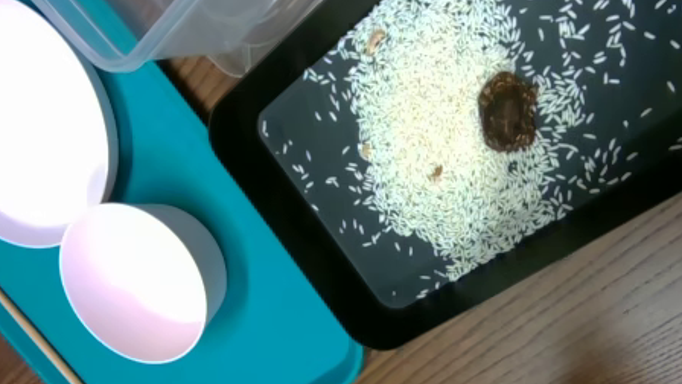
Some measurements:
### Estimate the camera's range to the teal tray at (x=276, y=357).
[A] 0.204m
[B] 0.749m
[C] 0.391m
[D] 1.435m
C

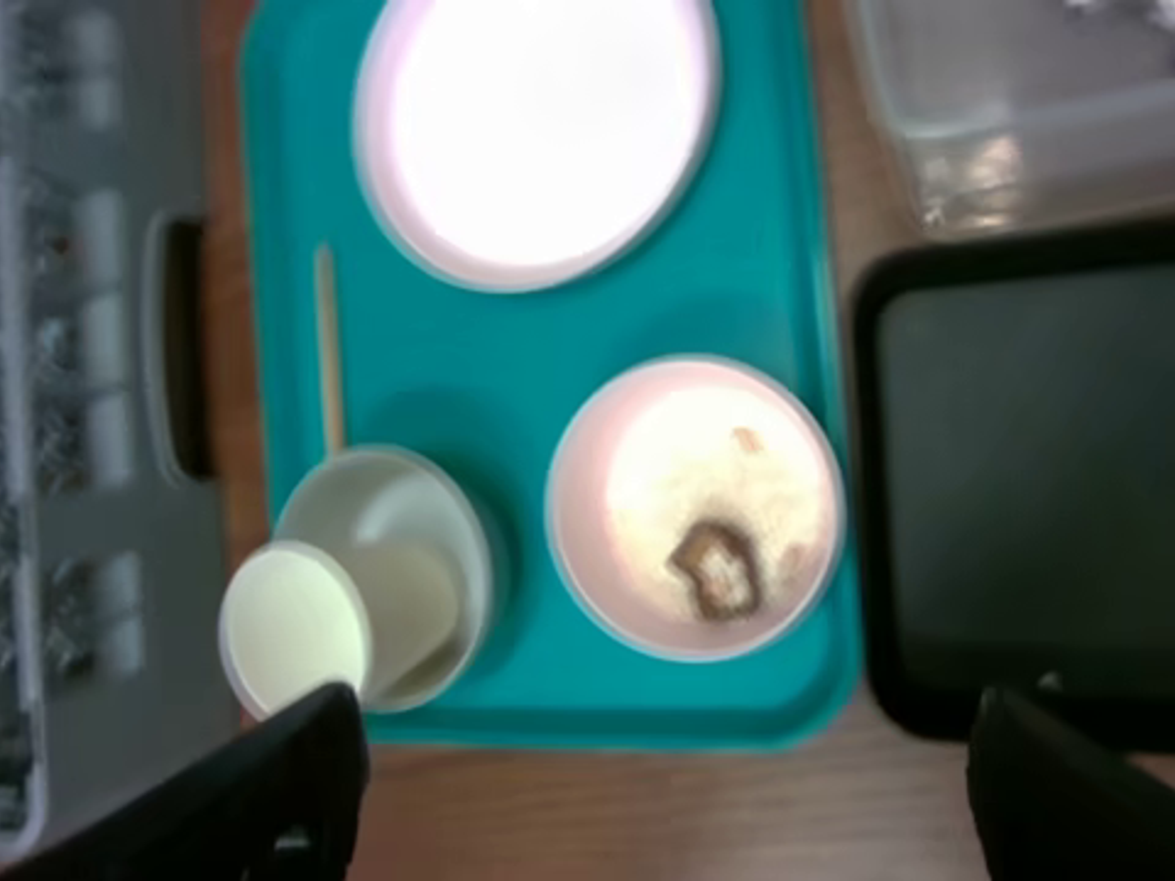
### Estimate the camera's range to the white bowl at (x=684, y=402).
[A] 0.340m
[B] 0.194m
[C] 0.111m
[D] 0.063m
A

